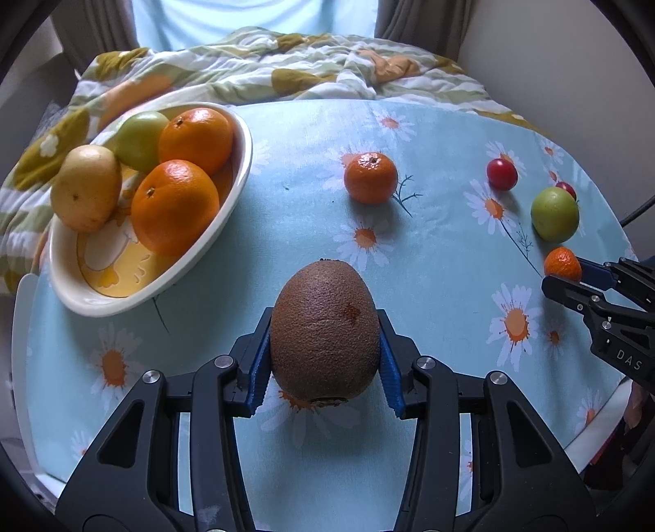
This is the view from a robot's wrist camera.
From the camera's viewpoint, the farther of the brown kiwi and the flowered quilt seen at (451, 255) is the flowered quilt.
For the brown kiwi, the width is 1.7 inches.
